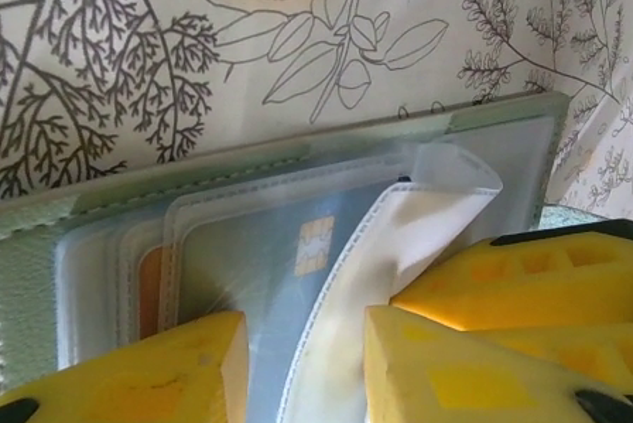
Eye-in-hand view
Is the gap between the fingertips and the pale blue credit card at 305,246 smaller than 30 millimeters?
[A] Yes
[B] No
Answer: [A] Yes
